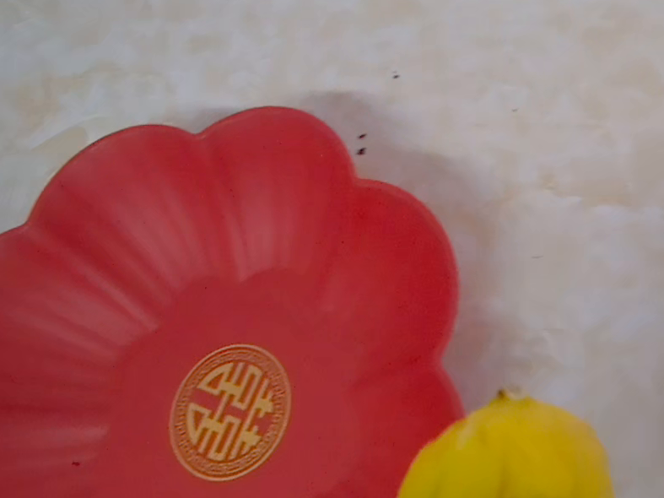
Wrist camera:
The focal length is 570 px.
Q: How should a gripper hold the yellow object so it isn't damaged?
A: Gently, around its sides
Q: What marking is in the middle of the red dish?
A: It has a round gold emblem with a symmetrical, character-like design.
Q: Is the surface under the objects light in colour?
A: Yes, the surface is a pale cream and off-white.
Q: between the point at (204, 51) and the point at (297, 392) which is further from camera
Return JSON.
A: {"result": "point at (204, 51)"}
